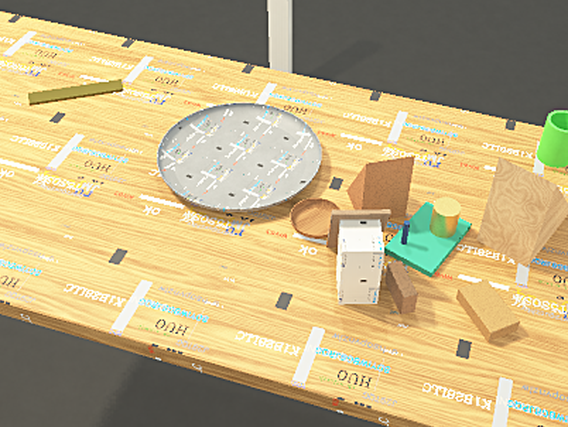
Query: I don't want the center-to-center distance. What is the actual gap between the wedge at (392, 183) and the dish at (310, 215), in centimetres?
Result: 2
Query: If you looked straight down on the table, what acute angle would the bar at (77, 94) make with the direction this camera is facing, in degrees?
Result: 74
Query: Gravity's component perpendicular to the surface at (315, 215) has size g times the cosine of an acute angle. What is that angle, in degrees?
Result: 1
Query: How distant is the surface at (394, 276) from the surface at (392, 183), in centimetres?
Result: 13
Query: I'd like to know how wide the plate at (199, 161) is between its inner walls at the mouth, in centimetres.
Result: 22
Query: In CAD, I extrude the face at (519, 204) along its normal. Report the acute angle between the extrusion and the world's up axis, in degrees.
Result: 90
